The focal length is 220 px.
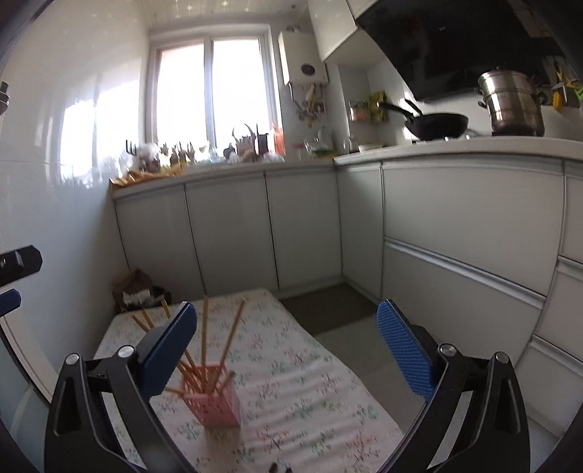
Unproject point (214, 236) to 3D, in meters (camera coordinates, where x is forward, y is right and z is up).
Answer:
(1.081, -0.364, 0.022)

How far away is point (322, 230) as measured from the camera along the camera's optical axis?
4.113 ft

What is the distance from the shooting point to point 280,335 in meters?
0.53

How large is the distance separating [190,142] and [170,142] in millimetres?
182

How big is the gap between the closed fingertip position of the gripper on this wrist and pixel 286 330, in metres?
0.46

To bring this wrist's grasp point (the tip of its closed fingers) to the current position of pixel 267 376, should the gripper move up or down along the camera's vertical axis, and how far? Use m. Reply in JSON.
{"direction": "down", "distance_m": 0.241}

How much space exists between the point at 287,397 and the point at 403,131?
1.57 m

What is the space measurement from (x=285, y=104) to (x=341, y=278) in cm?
136.5

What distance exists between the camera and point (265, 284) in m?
1.22

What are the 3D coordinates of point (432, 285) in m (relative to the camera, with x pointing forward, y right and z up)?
(0.675, 0.522, -0.160)

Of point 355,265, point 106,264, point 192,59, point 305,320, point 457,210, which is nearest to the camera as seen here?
point 457,210

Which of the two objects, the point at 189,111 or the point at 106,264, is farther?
the point at 189,111

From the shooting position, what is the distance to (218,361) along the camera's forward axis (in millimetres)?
446

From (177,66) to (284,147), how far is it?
126.1cm

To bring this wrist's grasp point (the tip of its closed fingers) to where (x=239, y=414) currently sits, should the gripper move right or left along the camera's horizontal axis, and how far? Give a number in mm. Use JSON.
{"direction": "left", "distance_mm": 85}

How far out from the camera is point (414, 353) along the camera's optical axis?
6.9 cm

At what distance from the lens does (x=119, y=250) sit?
89.2 centimetres

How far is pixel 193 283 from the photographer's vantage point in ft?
3.58

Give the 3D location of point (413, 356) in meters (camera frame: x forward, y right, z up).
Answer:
(0.070, 0.049, -0.045)

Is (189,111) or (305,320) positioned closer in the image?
(305,320)

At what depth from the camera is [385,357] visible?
746 mm

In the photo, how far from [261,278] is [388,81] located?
5.254ft

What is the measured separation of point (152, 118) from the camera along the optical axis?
137.0cm

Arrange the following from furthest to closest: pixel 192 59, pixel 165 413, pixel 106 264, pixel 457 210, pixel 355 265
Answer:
1. pixel 192 59
2. pixel 355 265
3. pixel 106 264
4. pixel 457 210
5. pixel 165 413

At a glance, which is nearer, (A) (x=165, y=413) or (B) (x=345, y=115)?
(A) (x=165, y=413)

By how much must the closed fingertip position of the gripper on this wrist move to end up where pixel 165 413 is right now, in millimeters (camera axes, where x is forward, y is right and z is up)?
(154, -233, -291)

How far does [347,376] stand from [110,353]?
0.61 metres
